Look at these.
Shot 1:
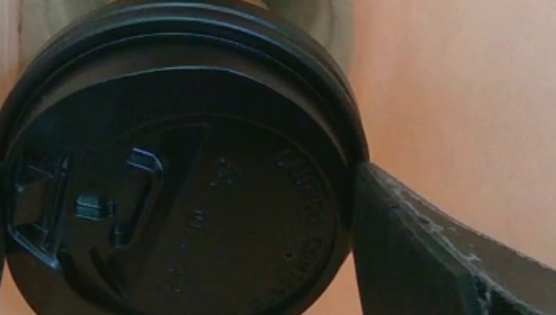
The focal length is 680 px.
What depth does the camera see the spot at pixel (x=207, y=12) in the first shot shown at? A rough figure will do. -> 13 cm
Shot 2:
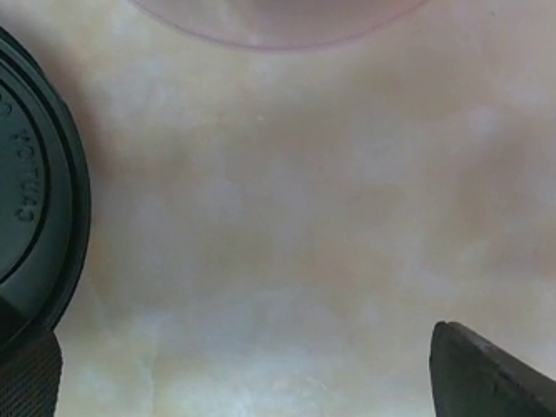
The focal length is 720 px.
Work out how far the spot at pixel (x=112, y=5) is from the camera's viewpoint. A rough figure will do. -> 16 cm
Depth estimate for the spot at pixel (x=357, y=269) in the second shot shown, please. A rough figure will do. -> 17 cm
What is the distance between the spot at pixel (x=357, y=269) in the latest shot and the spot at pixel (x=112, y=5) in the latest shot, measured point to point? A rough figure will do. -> 8 cm
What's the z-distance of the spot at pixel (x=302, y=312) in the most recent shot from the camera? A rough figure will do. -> 17 cm
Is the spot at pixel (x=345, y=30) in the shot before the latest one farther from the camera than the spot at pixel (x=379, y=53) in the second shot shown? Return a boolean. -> true
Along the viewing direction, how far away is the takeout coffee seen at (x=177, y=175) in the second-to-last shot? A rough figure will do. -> 13 cm
